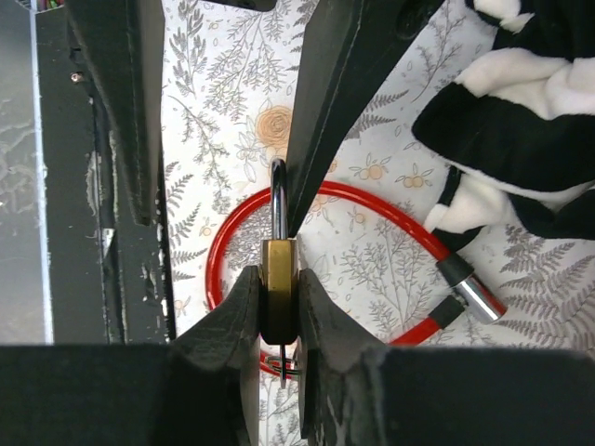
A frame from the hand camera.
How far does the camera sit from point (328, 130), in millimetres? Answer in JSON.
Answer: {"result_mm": 110}
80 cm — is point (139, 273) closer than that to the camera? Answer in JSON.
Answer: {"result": true}
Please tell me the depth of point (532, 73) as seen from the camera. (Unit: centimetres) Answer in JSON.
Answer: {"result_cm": 28.7}
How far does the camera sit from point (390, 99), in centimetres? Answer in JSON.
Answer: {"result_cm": 36.0}
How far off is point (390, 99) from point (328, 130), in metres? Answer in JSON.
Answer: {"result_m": 0.273}
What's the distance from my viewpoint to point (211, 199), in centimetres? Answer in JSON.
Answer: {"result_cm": 37.4}
